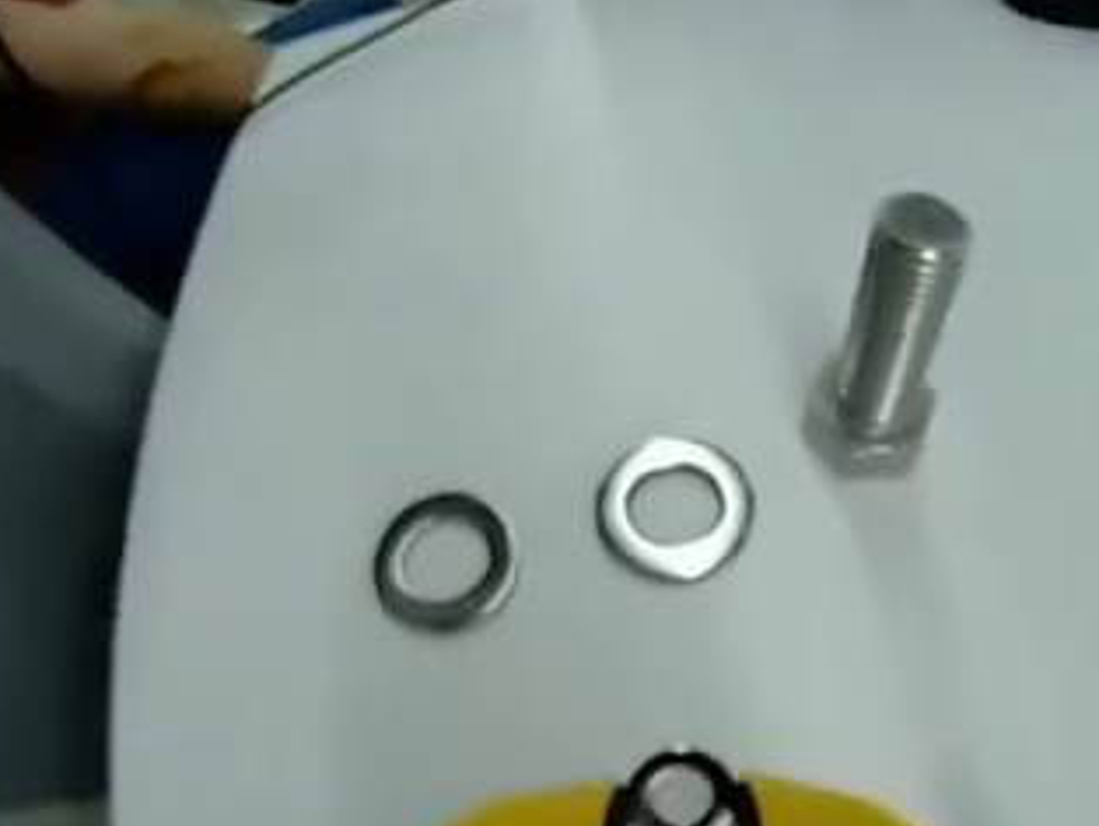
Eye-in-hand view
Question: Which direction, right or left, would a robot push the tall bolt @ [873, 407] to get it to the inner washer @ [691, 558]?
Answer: left

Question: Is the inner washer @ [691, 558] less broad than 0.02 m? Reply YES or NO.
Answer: NO

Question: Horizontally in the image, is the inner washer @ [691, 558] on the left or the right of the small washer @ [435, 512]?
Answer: right

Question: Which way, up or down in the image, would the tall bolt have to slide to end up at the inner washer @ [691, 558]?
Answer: down

